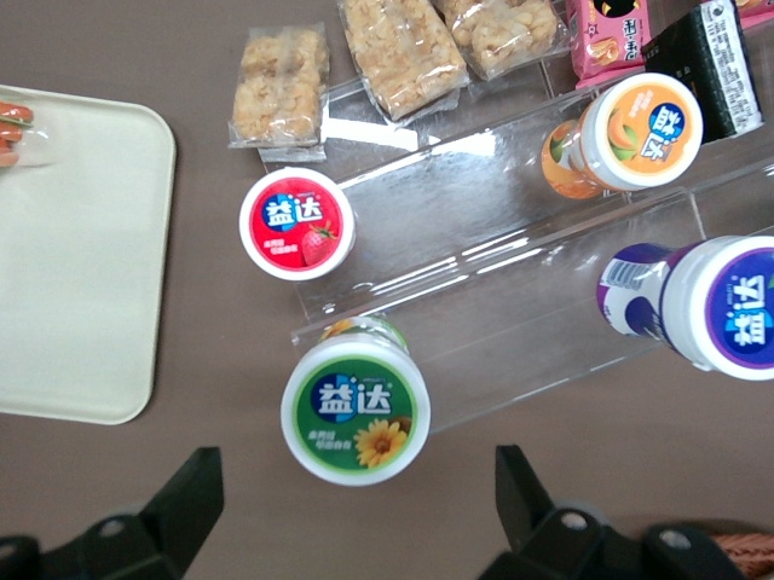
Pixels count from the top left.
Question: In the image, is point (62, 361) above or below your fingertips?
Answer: Point (62, 361) appears above the fingertips in the image.

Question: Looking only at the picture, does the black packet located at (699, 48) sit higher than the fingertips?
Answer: Yes.

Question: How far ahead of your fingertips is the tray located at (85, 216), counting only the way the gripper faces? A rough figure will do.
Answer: It's 24 cm.

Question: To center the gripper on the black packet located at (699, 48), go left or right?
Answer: Right, I think.

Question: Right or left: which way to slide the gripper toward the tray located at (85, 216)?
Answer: Should be left.

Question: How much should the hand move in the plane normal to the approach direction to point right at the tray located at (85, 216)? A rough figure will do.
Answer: You'd move 25 cm left and 8 cm up.

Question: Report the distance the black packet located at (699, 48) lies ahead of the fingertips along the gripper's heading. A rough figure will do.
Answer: The black packet located at (699, 48): 12 cm.

